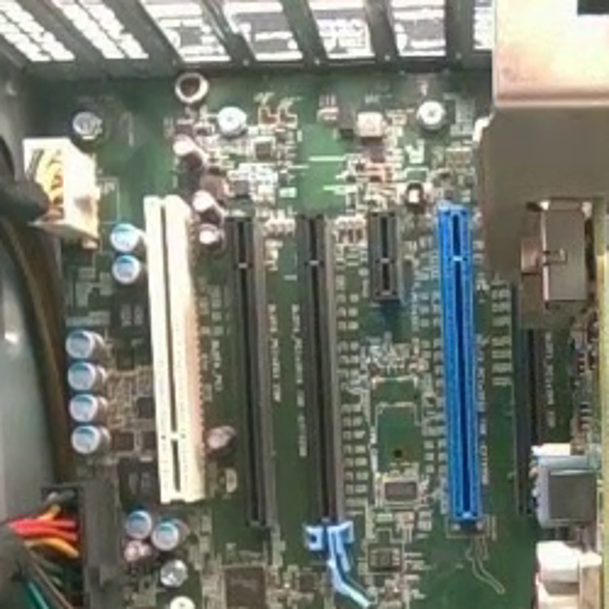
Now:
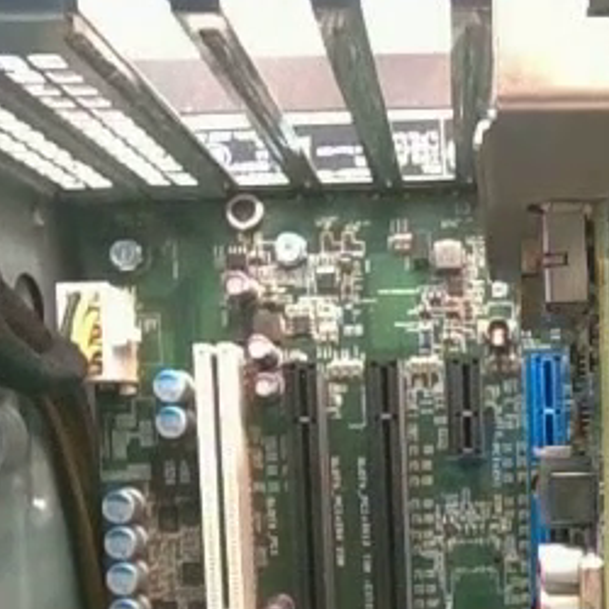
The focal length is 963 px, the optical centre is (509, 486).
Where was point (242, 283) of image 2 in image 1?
[188, 146]
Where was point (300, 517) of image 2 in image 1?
[240, 354]
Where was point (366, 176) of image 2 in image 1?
[297, 56]
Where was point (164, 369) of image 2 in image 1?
[120, 223]
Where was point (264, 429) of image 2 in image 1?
[209, 280]
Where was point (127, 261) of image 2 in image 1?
[88, 131]
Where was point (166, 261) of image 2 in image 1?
[123, 132]
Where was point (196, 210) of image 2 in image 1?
[149, 88]
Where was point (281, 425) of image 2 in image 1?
[224, 275]
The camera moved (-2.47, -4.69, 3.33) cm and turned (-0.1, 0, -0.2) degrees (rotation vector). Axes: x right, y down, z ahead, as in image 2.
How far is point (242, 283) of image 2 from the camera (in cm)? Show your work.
In image 1: (188, 146)
Lens distortion: small
With the camera's turn undone = (188, 146) rotated by (0.1, 0, 0.2) degrees = (189, 143)
Shift in y = 143 - 283 = -140 px
Pixels from centre = 143 - 486 = -343 px
Depth = (focal length * move down - pixels from centre * move ahead) / shift = (963 * (-4.69) - (-343) * 3.33) / (-140) = (-4516.47 - (-1142.19)) / (-140) = -3374.28 / (-140) = 24.1 cm
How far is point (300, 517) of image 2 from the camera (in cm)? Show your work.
In image 1: (240, 354)
Lens distortion: small
With the camera's turn undone = (240, 354) rotated by (0.1, 0, 0.2) degrees = (240, 351)
Shift in y = 351 - 517 = -166 px
Pixels from centre = 351 - 486 = -135 px
Depth = (focal length * move down - pixels from centre * move ahead) / shift = (963 * (-4.69) - (-135) * 3.33) / (-166) = (-4516.47 - (-449.55)) / (-166) = -4066.92 / (-166) = 24.5 cm
